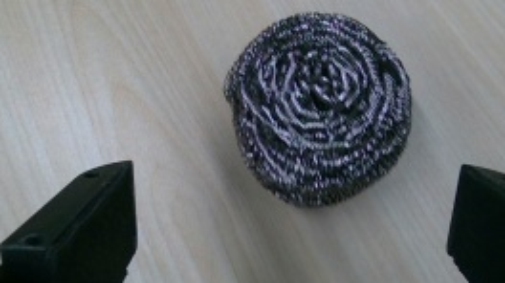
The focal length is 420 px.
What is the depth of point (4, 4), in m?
0.175
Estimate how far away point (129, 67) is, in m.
0.168
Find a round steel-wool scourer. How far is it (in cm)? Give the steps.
Position in the image: (318, 108)
Endpoints: (278, 21), (361, 187)
Apparent span = sqrt((361 - 278)^2 + (187 - 21)^2) = 186 px
Real span ≈ 5.8 cm
Distance from the camera = focal length * real span / apparent span = 420 * 5.8 / 186 = 13.1 cm
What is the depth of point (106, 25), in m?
0.172
